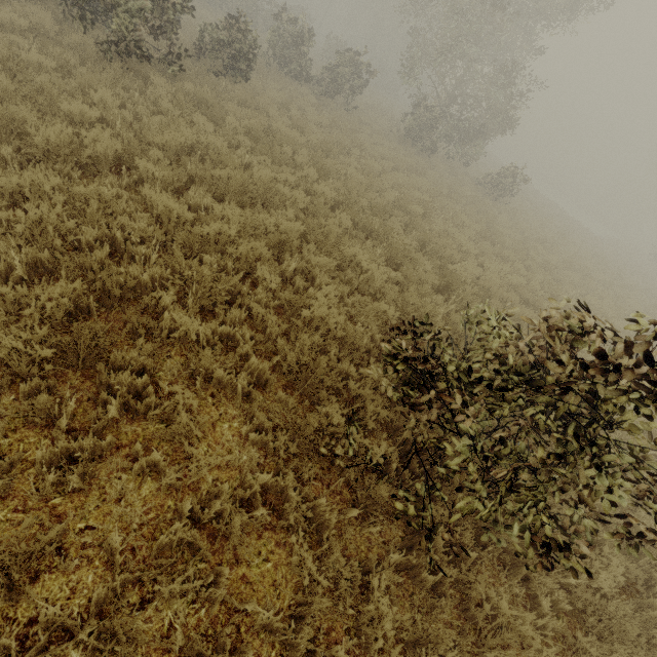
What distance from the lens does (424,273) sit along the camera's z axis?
7.79 m

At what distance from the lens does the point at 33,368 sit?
3.07 meters

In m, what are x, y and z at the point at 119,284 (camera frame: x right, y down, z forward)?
(-2.60, -0.54, 4.09)

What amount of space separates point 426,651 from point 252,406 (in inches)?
109

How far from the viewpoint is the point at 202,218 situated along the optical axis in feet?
18.2

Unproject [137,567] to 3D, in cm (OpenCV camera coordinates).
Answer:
(-146, 182, 250)

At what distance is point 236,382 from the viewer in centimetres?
382

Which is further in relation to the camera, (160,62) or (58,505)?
(160,62)

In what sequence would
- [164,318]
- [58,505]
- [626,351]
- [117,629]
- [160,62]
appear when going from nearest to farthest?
[626,351] < [117,629] < [58,505] < [164,318] < [160,62]

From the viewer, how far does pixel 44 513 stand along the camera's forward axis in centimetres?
257

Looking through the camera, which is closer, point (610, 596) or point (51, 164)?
point (610, 596)

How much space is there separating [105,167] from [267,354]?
14.7ft

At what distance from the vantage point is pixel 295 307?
16.7ft

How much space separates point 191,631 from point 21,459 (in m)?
1.90

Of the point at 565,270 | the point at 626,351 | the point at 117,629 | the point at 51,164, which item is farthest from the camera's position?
the point at 565,270

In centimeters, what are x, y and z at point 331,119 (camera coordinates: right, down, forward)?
(11, -909, 1430)

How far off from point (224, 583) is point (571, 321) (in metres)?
3.32

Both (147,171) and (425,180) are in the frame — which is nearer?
(147,171)

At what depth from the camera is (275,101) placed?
13297 millimetres

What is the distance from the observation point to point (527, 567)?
3254 millimetres

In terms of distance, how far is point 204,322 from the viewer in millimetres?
4125

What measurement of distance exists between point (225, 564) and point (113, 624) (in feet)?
3.05
